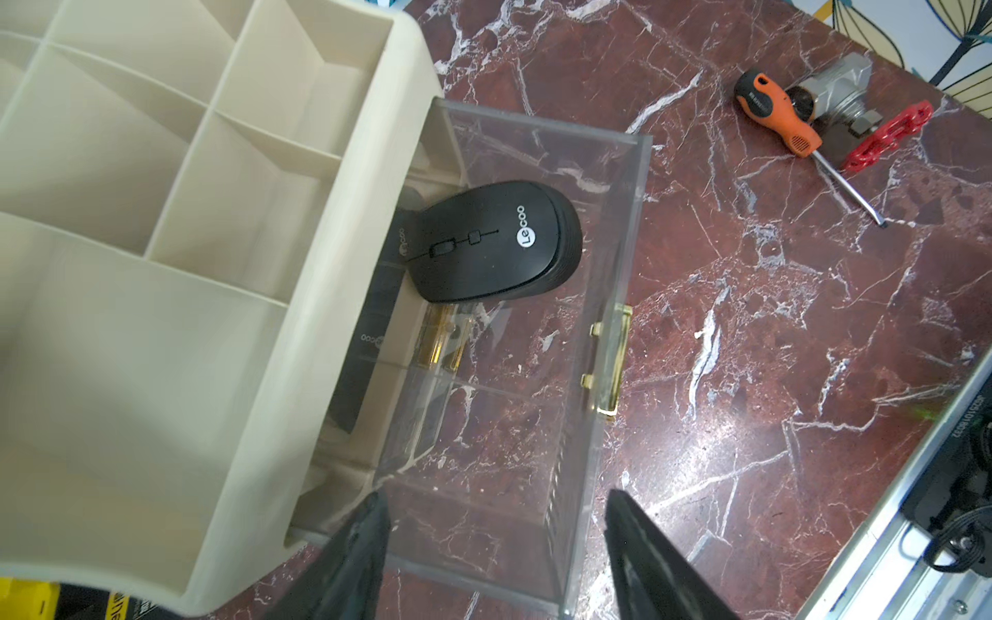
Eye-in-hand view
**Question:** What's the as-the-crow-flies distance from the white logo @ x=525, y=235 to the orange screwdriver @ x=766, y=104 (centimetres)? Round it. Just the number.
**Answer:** 35

